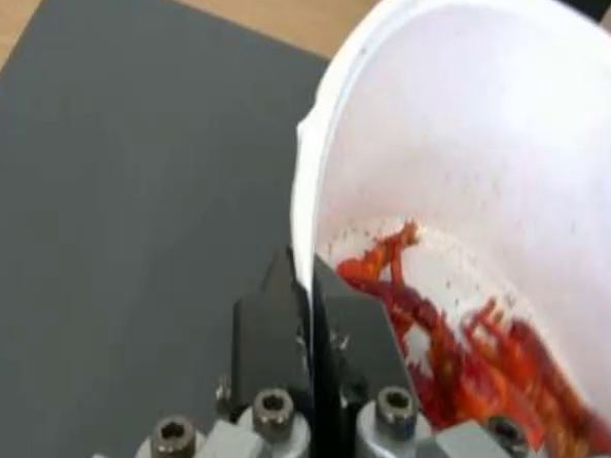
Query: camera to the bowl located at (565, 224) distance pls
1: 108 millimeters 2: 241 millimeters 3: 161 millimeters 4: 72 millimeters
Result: 2
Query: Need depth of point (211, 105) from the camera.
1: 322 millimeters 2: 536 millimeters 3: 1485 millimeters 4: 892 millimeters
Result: 1
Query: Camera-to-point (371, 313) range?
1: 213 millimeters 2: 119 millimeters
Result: 2
